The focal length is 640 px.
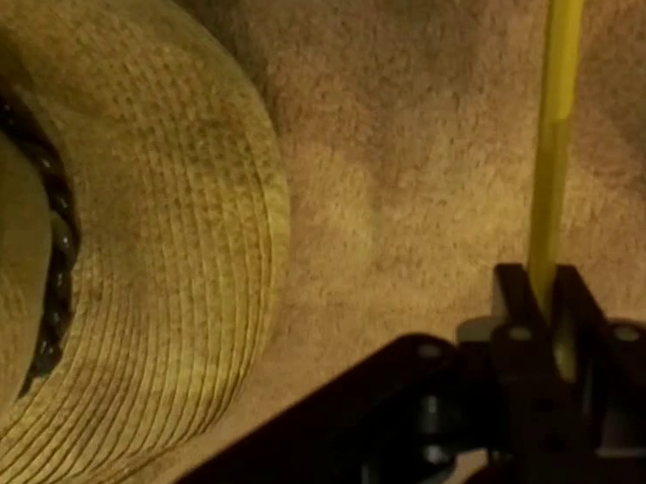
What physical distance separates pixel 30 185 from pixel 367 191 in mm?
106

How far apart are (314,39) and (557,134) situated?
0.308 ft

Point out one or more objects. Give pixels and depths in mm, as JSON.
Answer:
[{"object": "yellow pencil", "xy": [560, 79], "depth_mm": 137}]

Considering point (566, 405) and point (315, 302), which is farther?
point (315, 302)

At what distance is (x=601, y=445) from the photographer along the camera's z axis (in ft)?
0.38

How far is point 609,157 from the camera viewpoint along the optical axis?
0.22 meters

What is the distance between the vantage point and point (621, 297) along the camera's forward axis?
25.2cm

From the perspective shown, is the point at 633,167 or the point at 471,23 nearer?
the point at 471,23

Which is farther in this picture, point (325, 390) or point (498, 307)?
point (498, 307)

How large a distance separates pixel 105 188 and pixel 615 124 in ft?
0.58

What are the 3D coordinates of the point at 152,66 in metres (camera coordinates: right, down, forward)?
(-0.049, -0.052, 0.198)

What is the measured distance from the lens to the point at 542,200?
0.15 meters

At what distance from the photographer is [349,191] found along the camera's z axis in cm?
23.4

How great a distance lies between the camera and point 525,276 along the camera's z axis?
0.498 ft

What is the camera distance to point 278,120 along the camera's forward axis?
22.1 centimetres

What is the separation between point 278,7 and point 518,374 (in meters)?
0.14

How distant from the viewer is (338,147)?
0.23 meters

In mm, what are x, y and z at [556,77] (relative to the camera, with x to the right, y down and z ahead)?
(52, -37, 137)
